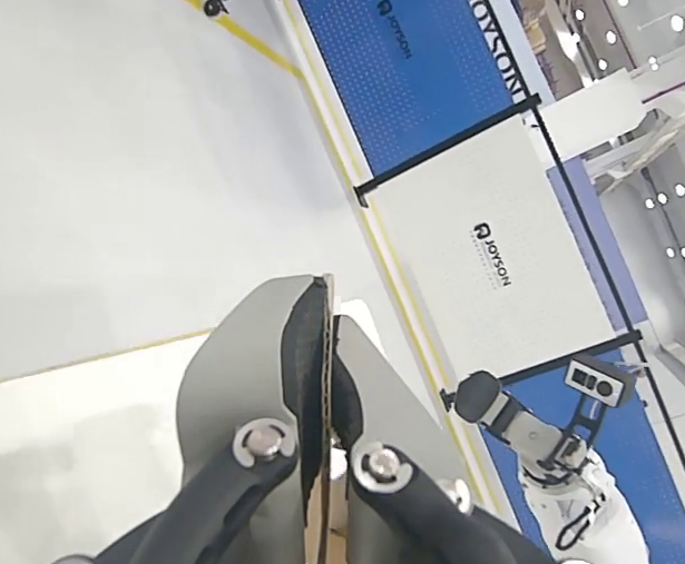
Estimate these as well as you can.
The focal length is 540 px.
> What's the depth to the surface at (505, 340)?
315 cm.
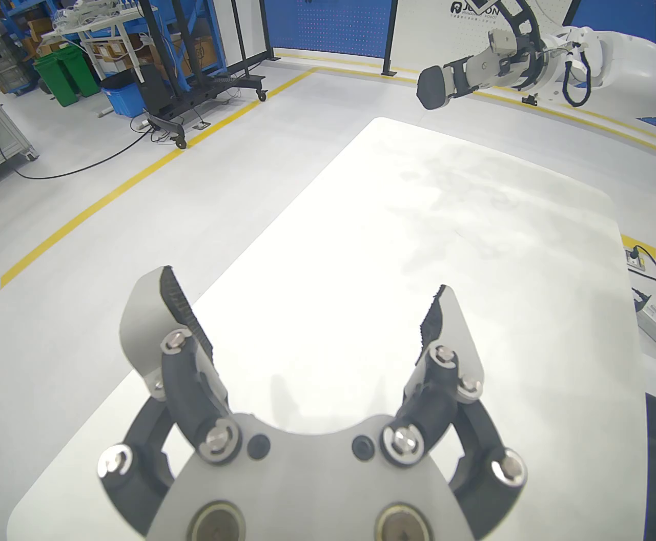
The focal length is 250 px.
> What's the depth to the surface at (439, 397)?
7 cm.
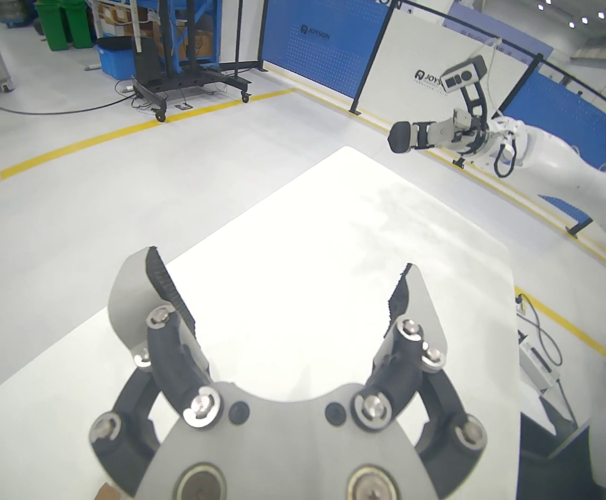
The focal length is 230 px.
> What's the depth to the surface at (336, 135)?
231 cm.
